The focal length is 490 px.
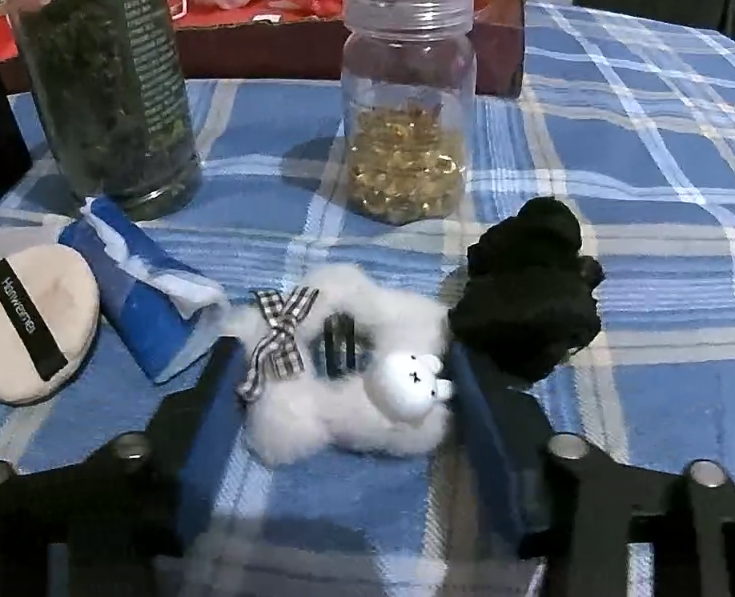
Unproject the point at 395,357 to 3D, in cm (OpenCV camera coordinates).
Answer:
(0.6, 1.3, 10.8)

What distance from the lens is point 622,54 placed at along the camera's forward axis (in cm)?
29.2

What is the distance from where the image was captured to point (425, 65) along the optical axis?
12.9 centimetres

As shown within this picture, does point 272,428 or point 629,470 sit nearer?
point 629,470

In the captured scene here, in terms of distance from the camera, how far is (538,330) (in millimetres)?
111

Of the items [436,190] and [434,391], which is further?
[436,190]

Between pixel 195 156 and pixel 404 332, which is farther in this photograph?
pixel 195 156

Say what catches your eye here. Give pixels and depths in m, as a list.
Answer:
- shorter plastic jar [407, 96]: 0.137 m
- blue-and-white cloth roll [144, 290]: 0.125 m
- beige powder puff [30, 322]: 0.119 m
- white fluffy bear hair clip [351, 385]: 0.110 m
- black scrunchie [532, 290]: 0.114 m
- tall metal-lidded jar [102, 41]: 0.119 m

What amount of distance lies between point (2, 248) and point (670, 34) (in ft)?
1.667

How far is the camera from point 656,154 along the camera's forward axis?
19.9 centimetres

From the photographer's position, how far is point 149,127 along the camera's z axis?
147 millimetres

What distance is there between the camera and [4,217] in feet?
0.536

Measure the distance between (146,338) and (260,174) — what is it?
0.293ft

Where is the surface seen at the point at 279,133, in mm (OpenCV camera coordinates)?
(-39, -73, 208)

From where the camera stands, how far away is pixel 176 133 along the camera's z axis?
160 millimetres

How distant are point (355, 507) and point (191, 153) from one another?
13.9cm

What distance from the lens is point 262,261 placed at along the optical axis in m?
0.152

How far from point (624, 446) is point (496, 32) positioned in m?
0.188
